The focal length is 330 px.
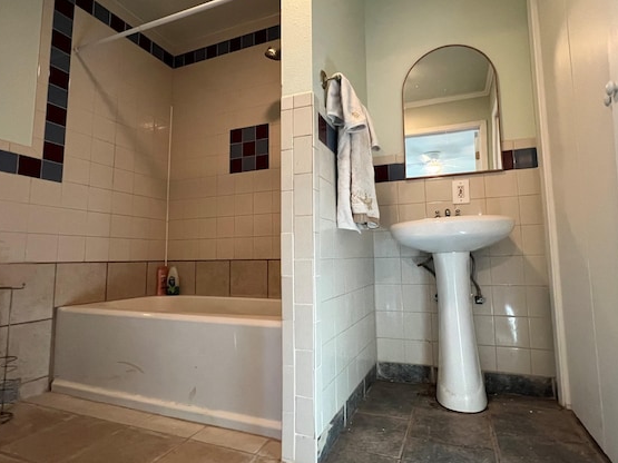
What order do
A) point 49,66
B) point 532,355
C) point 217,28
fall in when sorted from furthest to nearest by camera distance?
point 217,28 > point 49,66 > point 532,355

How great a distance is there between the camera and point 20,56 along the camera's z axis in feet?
5.81

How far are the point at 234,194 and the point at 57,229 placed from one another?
1062 mm

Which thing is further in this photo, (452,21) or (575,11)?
(452,21)

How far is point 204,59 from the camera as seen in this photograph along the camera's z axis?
2.66 m

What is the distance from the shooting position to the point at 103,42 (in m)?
2.03

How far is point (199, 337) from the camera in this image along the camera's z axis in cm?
146

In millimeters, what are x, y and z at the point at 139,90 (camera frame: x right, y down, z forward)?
(-1252, -1049, 2466)

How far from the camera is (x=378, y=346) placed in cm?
188

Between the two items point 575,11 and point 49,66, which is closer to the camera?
point 575,11

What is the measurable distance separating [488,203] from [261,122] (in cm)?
163

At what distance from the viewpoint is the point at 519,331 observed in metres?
1.62

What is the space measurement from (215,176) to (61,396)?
1.59 meters

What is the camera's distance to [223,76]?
257 cm

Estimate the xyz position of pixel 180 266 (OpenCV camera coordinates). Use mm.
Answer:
(-978, 267, 2576)

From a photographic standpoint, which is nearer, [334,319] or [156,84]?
[334,319]

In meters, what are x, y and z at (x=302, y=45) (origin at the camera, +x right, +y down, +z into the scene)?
(-0.02, -0.69, 1.20)

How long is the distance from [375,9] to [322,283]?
178cm

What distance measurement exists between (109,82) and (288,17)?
5.39 feet

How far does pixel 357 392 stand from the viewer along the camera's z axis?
1556 millimetres

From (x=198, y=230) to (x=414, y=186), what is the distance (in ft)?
5.38

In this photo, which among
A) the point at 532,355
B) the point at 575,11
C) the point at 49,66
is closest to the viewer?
the point at 575,11

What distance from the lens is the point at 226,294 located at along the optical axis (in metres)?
2.41
